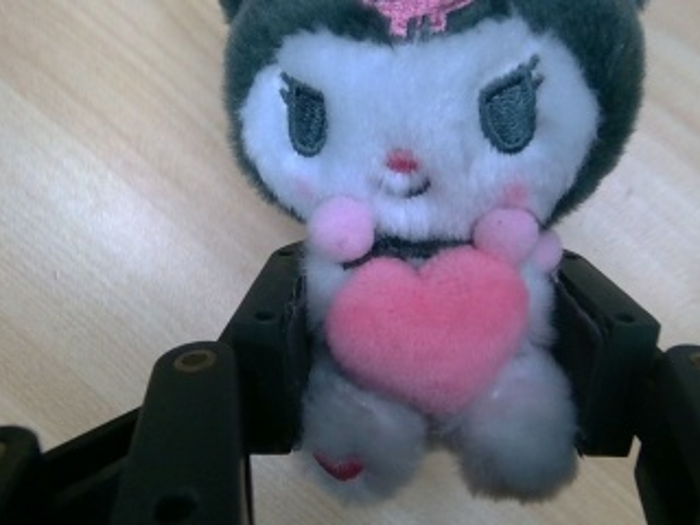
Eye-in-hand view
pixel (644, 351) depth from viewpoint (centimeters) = 6.8
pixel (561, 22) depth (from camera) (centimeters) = 5.6
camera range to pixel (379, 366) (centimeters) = 6.5
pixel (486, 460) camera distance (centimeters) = 6.7
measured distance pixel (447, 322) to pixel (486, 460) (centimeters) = 2.2
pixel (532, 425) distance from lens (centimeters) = 6.6
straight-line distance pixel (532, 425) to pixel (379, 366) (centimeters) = 2.4
